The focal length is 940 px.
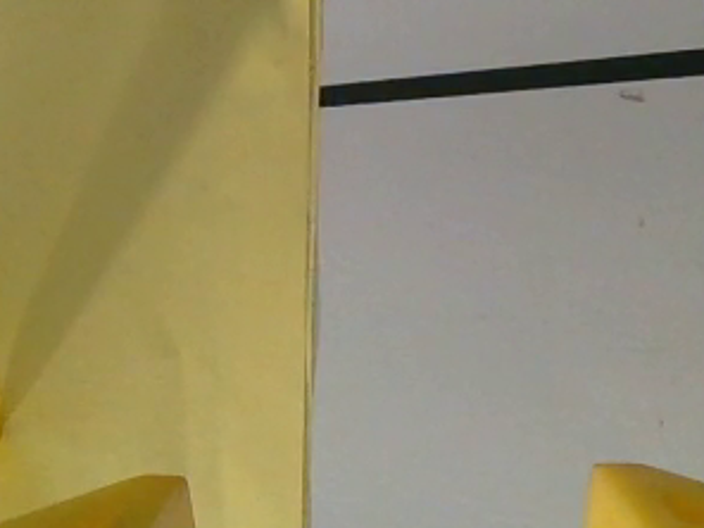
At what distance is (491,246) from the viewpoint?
0.517ft

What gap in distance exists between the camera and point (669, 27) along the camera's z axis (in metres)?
0.139

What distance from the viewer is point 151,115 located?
0.196 m

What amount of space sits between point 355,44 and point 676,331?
0.074 metres

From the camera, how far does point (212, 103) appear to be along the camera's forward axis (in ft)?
0.612

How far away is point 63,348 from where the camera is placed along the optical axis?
21.5cm

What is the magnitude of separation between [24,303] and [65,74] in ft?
0.177

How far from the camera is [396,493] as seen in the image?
6.75 inches

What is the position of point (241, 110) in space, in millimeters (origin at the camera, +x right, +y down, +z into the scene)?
(-22, -30, 183)

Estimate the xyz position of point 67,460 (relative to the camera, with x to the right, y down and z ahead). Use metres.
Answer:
(-0.064, 0.043, 0.216)

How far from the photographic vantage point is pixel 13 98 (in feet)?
0.715

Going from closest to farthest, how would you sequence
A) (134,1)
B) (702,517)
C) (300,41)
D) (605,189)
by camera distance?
(702,517), (605,189), (300,41), (134,1)

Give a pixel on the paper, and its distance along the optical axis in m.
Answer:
[139,191], 0.199 m

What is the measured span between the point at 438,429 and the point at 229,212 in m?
0.059

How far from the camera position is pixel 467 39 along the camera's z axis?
6.16 inches

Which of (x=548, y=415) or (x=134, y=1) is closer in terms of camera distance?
(x=548, y=415)

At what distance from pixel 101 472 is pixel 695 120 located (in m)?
0.145

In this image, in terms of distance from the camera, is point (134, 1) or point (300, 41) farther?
point (134, 1)
